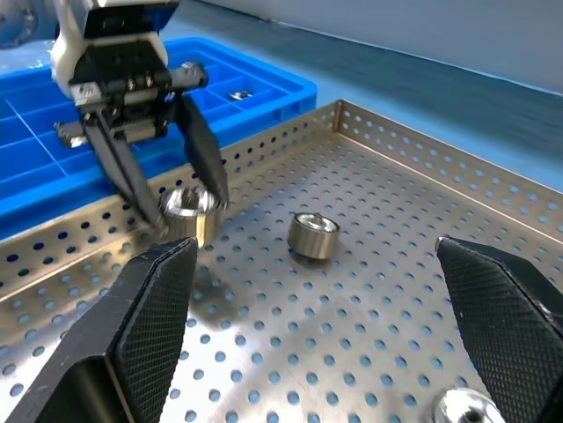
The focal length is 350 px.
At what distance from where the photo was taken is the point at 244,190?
1.043 ft

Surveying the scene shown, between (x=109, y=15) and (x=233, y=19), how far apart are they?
70.9 cm

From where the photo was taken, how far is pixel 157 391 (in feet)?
0.234

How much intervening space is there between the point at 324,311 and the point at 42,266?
0.190 metres

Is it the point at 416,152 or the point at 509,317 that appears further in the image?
the point at 416,152

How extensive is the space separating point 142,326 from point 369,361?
172 millimetres

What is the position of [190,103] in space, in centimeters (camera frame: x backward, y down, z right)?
(-22.4, -7.0, -5.5)

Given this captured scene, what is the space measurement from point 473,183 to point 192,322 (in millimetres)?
271

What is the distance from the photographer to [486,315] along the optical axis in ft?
0.251

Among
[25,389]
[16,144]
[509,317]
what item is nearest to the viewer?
[509,317]

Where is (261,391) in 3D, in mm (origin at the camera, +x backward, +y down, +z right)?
(-187, 98, -7)

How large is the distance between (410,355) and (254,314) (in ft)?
0.320

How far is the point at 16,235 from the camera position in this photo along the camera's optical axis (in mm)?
209

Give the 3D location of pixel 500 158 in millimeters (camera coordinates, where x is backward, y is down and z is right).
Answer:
(-369, -58, 244)

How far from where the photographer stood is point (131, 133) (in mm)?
215

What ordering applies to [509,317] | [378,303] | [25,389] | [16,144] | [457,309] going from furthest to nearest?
[16,144] > [378,303] > [25,389] > [457,309] > [509,317]

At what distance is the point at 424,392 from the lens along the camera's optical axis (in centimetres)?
18.9

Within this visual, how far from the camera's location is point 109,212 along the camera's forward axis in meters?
0.248

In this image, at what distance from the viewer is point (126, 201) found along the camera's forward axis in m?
0.196

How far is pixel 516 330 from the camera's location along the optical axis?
6.7 cm

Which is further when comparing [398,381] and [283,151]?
[283,151]

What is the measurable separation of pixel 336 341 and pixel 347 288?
41mm

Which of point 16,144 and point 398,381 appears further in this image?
point 16,144
